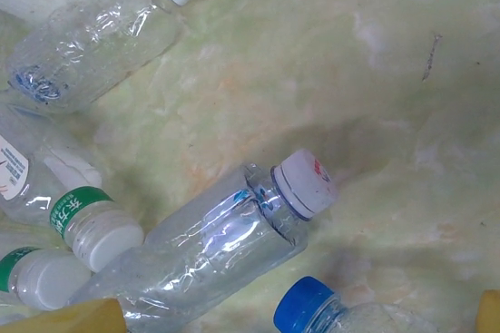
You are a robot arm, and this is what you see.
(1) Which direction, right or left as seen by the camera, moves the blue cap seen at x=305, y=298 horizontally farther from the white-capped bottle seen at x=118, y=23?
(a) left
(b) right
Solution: b
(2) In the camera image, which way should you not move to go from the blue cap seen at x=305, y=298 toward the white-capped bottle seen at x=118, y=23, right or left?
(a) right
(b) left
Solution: a
